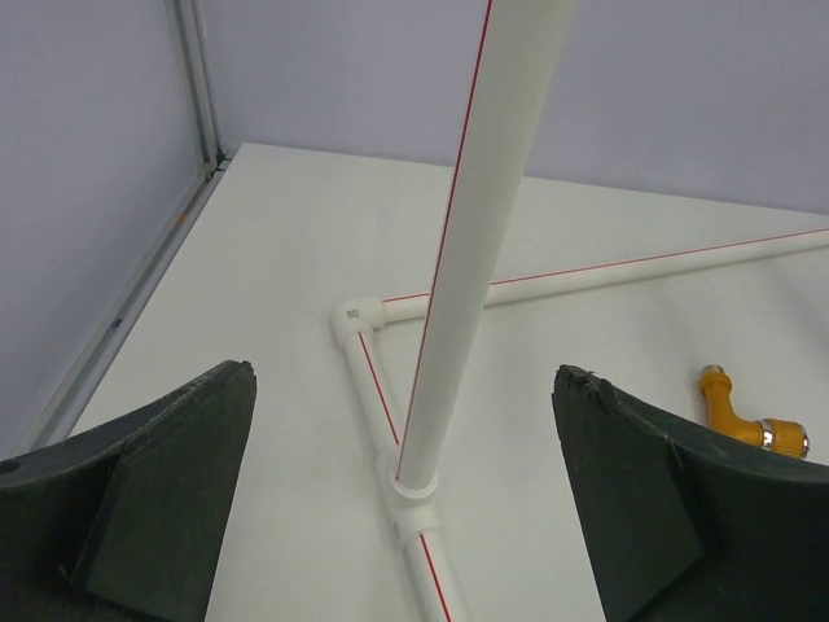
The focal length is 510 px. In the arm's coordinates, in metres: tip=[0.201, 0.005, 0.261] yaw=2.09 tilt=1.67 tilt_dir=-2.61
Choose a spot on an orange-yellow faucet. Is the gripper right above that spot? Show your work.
Orange-yellow faucet: at (784, 437)
Where the gripper would land: (368, 619)
Offset right in the picture ~ 0.335 m
Offset up in the picture ~ 0.128 m
Picture right, in the arm's axes = (cos(yaw), sin(yaw)) = (cos(2.09), sin(2.09)) = (-0.496, 0.868)
Picture up, in the arm's axes = (-sin(yaw), cos(yaw)) = (-0.868, -0.496)
Move = offset right * picture right + offset up * picture up = 0.335 * (-0.496, 0.868) + 0.128 * (-0.868, -0.496) = (-0.277, 0.227) m
New position = tip + move = (0.201, 0.005) + (-0.277, 0.227) = (-0.076, 0.232) m
Length of the move = sqrt((-0.277)**2 + 0.227**2) = 0.358 m
Lined up (within 0.02 m)? 0.358 >= 0.02, so no
